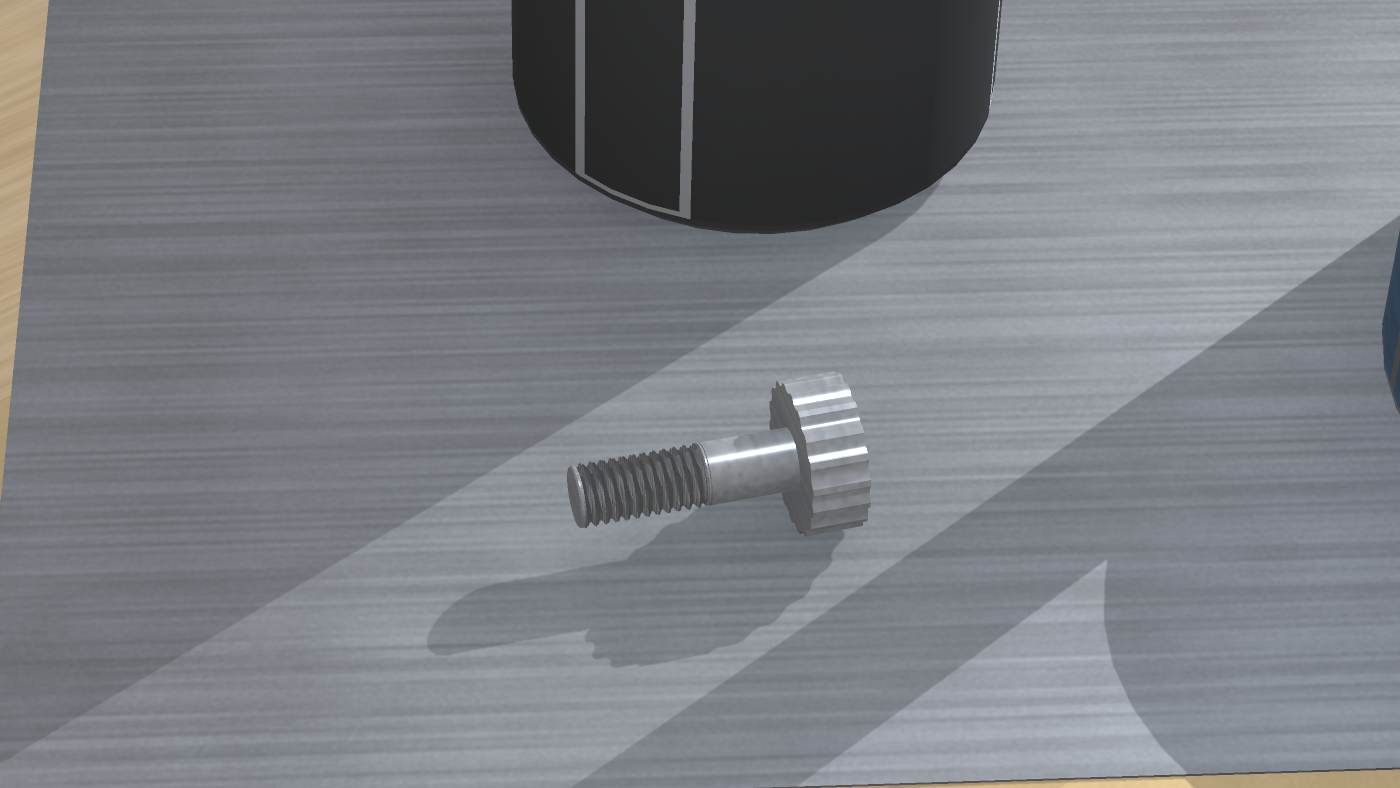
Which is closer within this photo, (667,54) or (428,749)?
(428,749)

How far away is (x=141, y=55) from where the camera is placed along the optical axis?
554 mm

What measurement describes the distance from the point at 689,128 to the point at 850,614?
7.2 cm

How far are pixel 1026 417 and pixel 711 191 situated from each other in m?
0.052

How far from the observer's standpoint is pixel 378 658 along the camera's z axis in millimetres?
472

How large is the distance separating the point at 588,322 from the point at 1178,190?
0.275 feet

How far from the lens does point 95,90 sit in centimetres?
54.8

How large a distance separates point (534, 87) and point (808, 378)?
0.071 metres

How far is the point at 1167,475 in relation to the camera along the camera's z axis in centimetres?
49.7

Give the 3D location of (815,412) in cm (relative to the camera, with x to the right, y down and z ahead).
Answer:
(1.4, 0.2, 47.7)

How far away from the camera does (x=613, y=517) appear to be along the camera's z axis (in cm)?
47.9

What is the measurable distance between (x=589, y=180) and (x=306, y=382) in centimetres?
5.0

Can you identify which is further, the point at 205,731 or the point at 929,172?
the point at 929,172

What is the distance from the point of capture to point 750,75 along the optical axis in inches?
19.89

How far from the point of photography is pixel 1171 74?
1.822 feet

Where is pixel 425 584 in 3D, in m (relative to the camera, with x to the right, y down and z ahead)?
(-0.033, 0.023, 0.481)

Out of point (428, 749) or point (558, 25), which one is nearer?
point (428, 749)

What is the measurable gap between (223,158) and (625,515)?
0.305 ft

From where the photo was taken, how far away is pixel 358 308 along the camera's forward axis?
0.517 m

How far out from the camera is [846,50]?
1.655 ft

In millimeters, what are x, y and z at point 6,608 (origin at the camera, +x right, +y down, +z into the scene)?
(-83, 26, 476)
